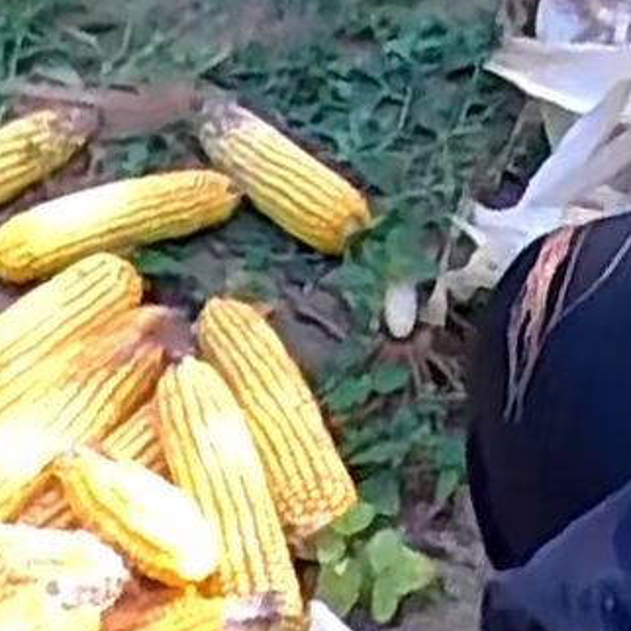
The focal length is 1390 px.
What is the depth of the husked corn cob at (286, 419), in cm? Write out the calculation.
Edge pixels: (217, 296), (327, 527)
True size ≈ 16.3 cm
Size in pixels = √((327 − 217)² + (527 − 296)²) = 256 px
Distance from the camera = focal length × true size / size in pixels = 1390 × 16.3 / 256 = 88.5 cm
